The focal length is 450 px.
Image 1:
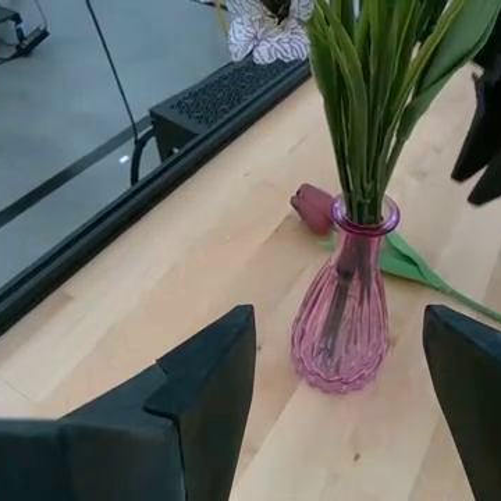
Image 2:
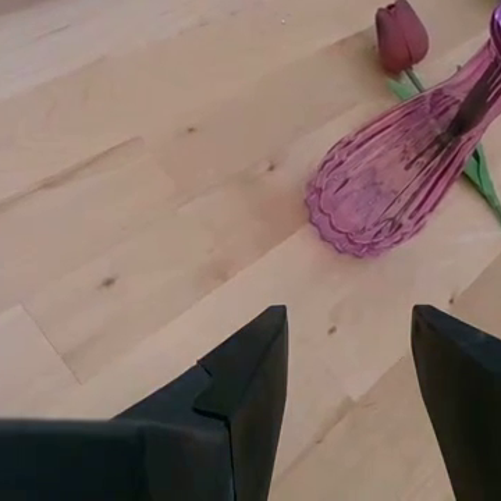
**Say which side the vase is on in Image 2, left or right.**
right

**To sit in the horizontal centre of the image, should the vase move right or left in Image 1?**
left

